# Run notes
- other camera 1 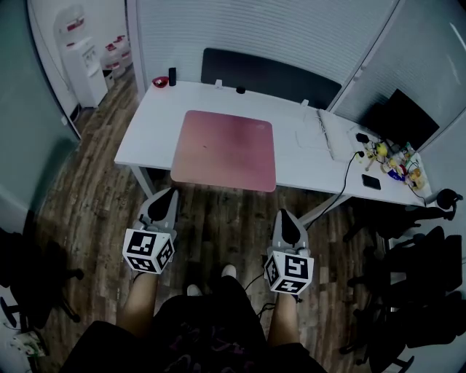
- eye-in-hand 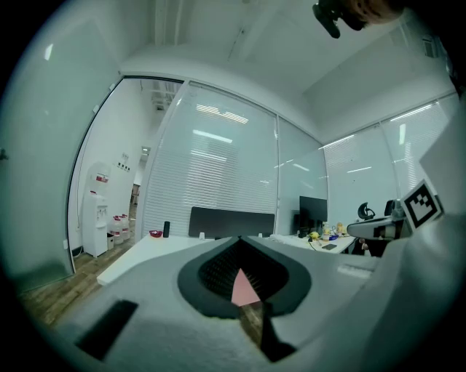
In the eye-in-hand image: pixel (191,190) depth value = 0.84 meters
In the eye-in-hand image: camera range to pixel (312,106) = 1.91 meters
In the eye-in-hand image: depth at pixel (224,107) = 1.07 meters
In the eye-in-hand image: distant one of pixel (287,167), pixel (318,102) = Pixel (318,102)
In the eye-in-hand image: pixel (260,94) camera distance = 1.33 meters
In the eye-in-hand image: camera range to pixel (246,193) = 1.02 meters
